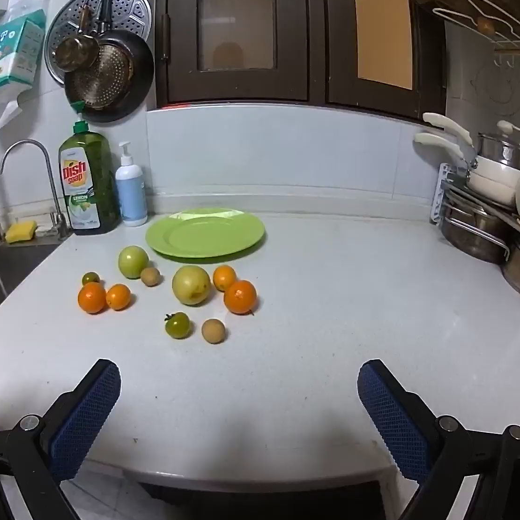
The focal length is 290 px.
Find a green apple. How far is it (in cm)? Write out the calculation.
Position in the image: (192, 283)
Edge pixels: (191, 265), (191, 305)
Size in pixels = 305 - 265 = 40 px
True size ~ 4.9 cm
Distance from the camera = focal length * true size / size in pixels = 290 * 4.9 / 40 = 35.5 cm
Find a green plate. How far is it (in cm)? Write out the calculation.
Position in the image: (197, 233)
Edge pixels: (145, 236), (264, 230)
Size in pixels = sqrt((264 - 145)**2 + (236 - 230)**2) = 119 px
True size ~ 22.0 cm
Distance from the camera = focal length * true size / size in pixels = 290 * 22.0 / 119 = 53.6 cm
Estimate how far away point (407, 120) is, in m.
0.57
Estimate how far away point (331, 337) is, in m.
0.32
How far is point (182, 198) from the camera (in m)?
0.65
